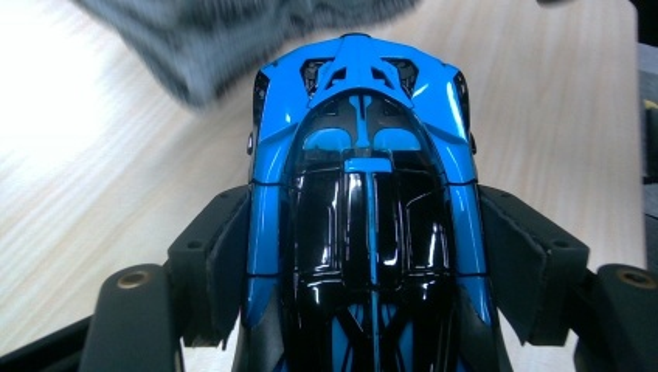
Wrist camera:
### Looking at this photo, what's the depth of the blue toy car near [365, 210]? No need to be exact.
3 inches

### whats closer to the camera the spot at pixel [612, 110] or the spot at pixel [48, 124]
the spot at pixel [48, 124]

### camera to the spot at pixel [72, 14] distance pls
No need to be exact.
10 inches

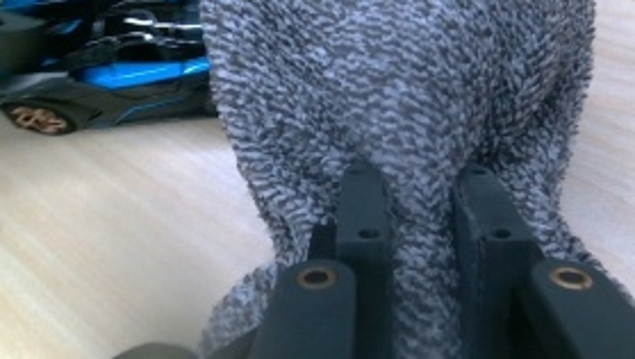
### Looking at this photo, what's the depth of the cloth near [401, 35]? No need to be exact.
4 inches

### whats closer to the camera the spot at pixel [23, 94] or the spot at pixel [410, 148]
the spot at pixel [410, 148]

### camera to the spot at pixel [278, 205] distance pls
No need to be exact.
4 inches

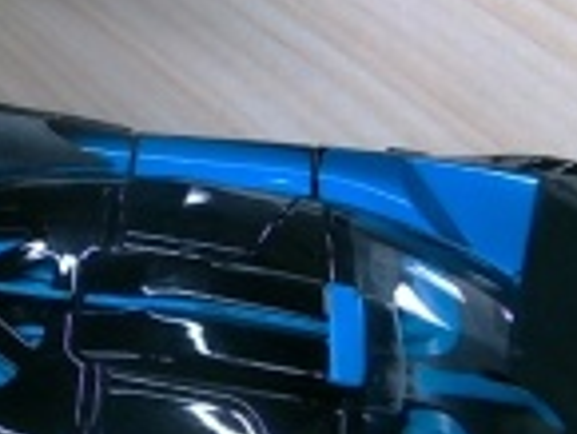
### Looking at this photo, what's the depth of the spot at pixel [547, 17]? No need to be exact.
7 inches

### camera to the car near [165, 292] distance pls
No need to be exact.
4 inches

